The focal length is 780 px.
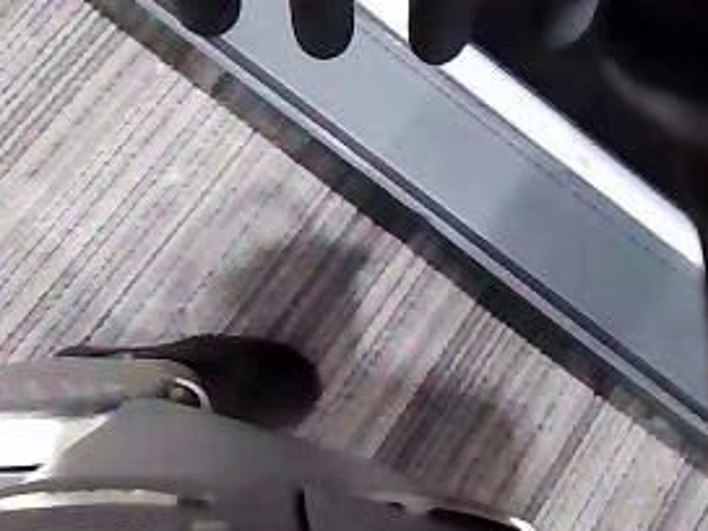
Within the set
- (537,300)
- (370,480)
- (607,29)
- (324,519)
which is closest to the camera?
(607,29)

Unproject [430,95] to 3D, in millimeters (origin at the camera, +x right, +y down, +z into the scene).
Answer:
(45, -99, 449)

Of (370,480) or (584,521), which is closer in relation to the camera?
(370,480)

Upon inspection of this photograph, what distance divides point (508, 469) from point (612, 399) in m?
0.095

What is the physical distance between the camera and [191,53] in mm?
584

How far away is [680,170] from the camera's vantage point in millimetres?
71

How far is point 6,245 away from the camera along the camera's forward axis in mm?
557

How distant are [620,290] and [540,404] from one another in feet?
0.524

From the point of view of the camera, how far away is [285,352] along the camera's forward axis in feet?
1.858

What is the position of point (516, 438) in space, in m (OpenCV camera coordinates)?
(0.120, 0.126, 0.573)

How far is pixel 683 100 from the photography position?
0.065 metres

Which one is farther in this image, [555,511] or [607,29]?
[555,511]

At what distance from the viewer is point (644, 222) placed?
1.465 feet

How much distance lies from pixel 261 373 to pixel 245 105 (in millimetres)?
195

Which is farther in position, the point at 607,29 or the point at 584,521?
the point at 584,521

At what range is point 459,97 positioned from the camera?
0.448 m

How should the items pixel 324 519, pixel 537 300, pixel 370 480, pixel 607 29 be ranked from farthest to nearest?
pixel 537 300, pixel 370 480, pixel 324 519, pixel 607 29

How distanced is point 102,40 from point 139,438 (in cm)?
45.5

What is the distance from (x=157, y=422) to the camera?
0.689 feet

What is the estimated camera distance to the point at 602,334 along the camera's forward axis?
445mm

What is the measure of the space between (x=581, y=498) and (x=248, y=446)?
1.504ft

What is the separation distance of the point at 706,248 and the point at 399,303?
50.3 centimetres

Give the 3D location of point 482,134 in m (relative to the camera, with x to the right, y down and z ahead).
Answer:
(0.075, -0.076, 0.448)
